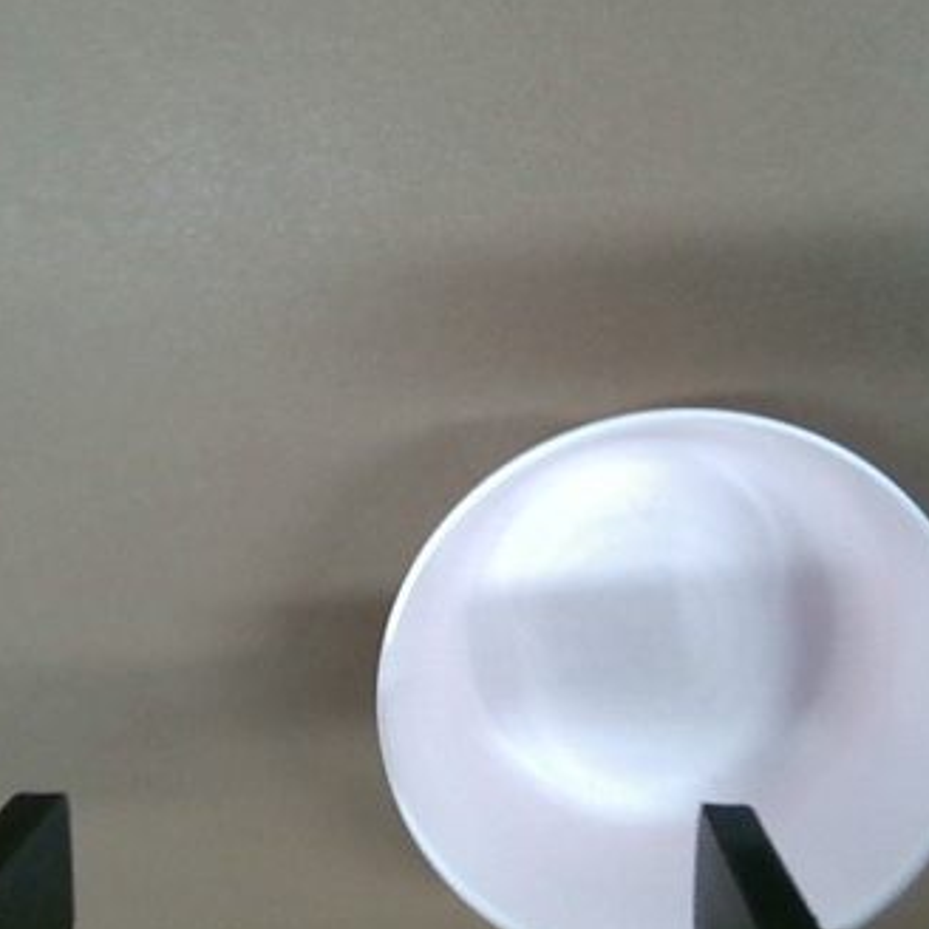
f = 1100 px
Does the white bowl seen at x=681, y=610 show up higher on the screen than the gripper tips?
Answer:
Yes.
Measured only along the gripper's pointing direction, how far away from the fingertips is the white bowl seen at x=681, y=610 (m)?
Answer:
Around 0.101 m forward.
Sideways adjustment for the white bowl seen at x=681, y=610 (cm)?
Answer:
6.5 cm right.
